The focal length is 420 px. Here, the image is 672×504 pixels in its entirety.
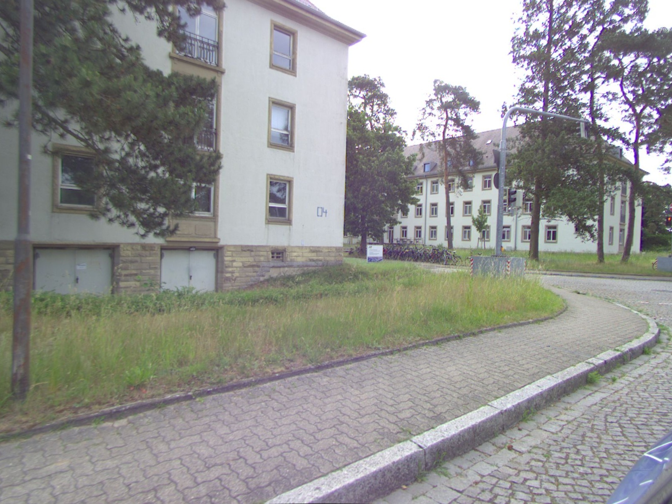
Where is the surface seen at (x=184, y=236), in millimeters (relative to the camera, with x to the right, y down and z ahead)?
(-6161, -604, 16715)

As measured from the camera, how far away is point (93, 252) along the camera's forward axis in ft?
49.1

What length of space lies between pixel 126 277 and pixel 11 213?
4.03m

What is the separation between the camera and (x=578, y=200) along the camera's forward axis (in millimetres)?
24484

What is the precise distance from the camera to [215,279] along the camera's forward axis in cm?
1819

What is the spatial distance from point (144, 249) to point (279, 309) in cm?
1096

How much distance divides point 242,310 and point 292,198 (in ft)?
47.0

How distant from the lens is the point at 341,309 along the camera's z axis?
22.3 ft

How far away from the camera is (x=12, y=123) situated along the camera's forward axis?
6.33m

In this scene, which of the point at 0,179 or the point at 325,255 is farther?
the point at 325,255

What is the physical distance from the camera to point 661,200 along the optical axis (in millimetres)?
28511

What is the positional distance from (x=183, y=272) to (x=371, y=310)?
12363 millimetres

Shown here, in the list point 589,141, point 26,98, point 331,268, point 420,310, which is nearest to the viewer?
point 26,98

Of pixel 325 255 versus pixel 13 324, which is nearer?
pixel 13 324

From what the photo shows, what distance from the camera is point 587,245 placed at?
49979 mm

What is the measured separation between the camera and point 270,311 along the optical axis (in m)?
6.83

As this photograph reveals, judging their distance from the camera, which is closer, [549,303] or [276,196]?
[549,303]

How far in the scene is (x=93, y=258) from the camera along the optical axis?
1497 centimetres

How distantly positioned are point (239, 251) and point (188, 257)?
7.24 feet

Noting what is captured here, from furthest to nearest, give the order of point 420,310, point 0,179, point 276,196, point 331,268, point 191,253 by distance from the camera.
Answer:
point 276,196 → point 331,268 → point 191,253 → point 0,179 → point 420,310

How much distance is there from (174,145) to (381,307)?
5695 millimetres

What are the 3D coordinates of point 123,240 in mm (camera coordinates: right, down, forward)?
(-7926, -401, 15248)

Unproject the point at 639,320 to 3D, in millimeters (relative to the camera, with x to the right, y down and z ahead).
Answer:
(6096, 1315, 8613)
